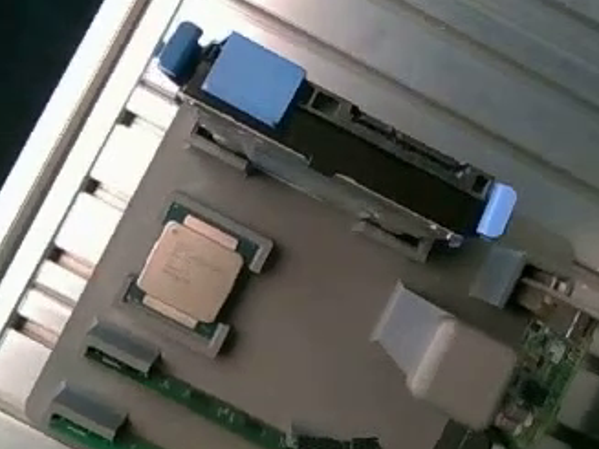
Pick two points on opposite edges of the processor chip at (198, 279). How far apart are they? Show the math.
Physical size ≈ 4.3 cm
Opposite edges: (149, 255), (227, 294)
Apparent size = √((227 - 149)² + (294 - 255)²) = 87 px
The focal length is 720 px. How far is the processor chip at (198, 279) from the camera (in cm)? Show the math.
Depth = focal length · physical size / apparent size = 720 · 4.3 / 87 = 35.6 cm
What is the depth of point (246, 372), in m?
0.367
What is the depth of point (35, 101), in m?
1.203
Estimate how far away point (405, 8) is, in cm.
38.7
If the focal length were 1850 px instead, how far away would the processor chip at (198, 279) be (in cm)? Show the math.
Depth = focal length · physical size / apparent size = 1850 · 4.3 / 87 = 91.4 cm
